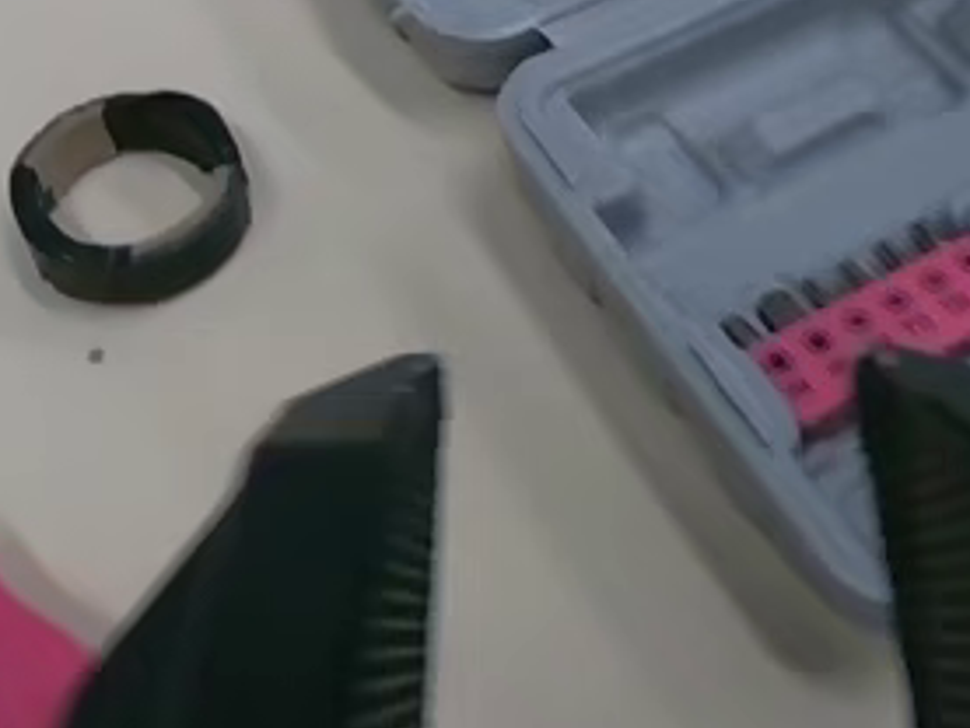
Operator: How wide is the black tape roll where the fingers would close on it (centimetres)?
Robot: Around 4.2 centimetres.
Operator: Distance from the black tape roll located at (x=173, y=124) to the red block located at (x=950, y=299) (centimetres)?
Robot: Around 15.2 centimetres.
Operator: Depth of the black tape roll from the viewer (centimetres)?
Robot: Around 27.2 centimetres.
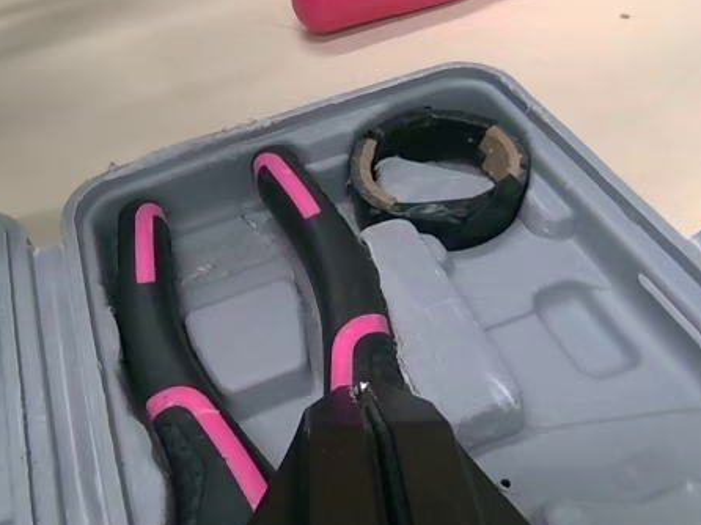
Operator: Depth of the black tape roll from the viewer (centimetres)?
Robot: Around 16.2 centimetres.
